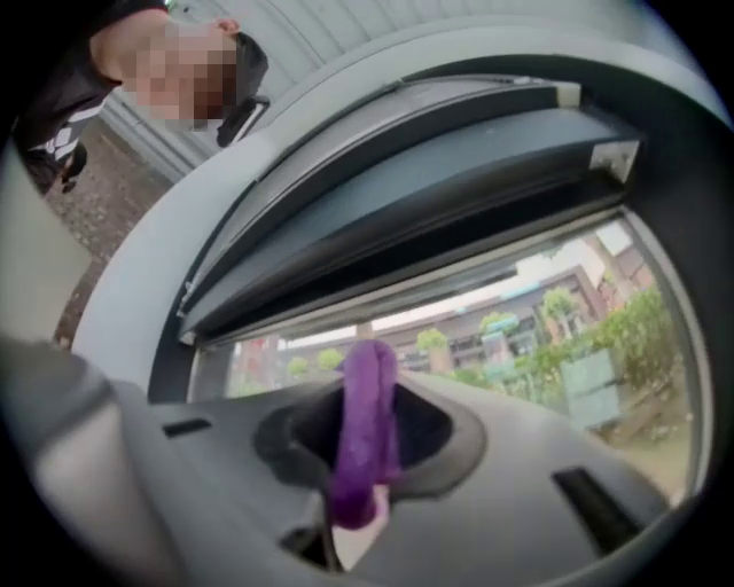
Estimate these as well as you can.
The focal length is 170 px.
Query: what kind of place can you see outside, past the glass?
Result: it's an outdoor area with greenery and a row of buildings in daylight.
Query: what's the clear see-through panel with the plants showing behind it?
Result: it looks like a window or some other glass panel.
Query: Can you tell me which is farther away, the point at (413,205) or the point at (373,130)?
Result: The point at (373,130).
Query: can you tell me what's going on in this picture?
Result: it's a fisheye view of a purple object in front of a dark opening in a grey surface, with a glass panel behind it and a person with a blurred face off to one side.
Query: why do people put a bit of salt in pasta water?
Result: it seasons the pasta while it cooks.
Query: is the spot @ (367,431) closer than 1.2 inches to the camera
Reply YES or NO.
Result: NO.
